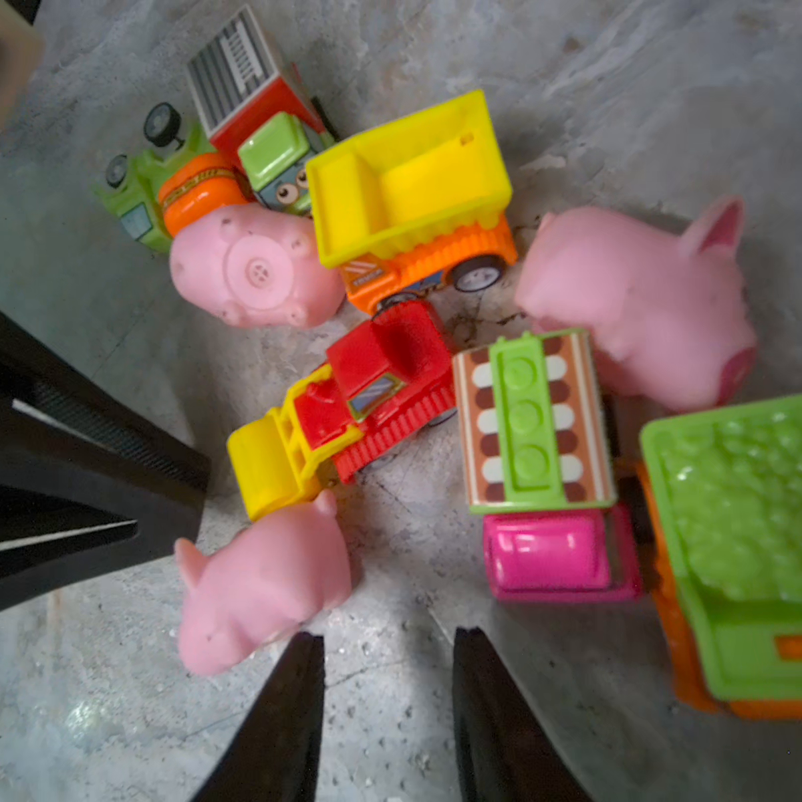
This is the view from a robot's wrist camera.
In image coordinates, the small glossy pink plastic pig lies on the following side of the gripper: left.
The translation of the small glossy pink plastic pig @ (260, 583) that puts it where the red-and-yellow toy bulldozer @ (379, 379) is, in camera coordinates, is 2.7 cm right, 4.3 cm up and 0.8 cm back.
